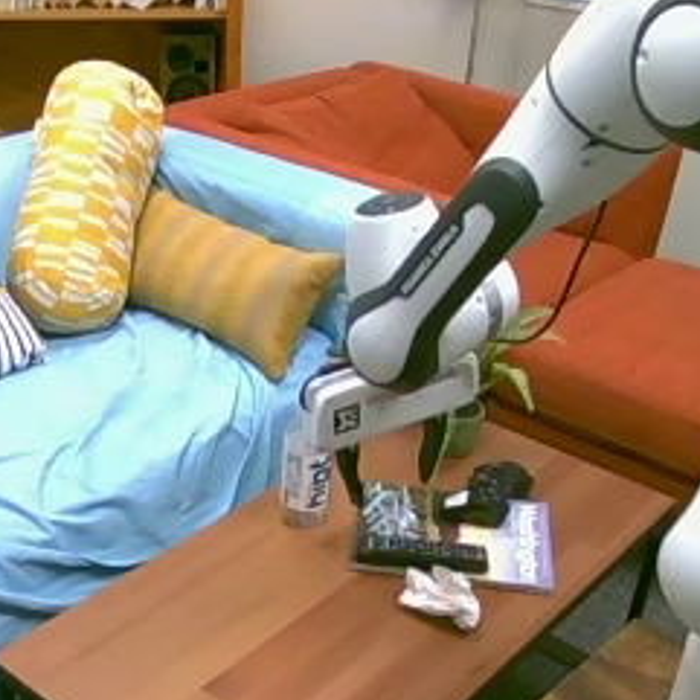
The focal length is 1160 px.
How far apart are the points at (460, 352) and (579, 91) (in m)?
0.275
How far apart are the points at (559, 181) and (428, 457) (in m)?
0.467
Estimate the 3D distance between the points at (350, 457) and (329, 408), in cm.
8.1
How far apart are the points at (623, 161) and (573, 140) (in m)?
0.041
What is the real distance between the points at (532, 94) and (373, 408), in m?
0.407
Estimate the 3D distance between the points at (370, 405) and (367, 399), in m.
0.009
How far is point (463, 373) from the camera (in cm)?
123.7
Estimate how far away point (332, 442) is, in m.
1.217
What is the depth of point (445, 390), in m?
1.241
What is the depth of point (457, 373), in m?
1.238
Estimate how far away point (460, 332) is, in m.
1.034
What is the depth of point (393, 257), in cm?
109.0
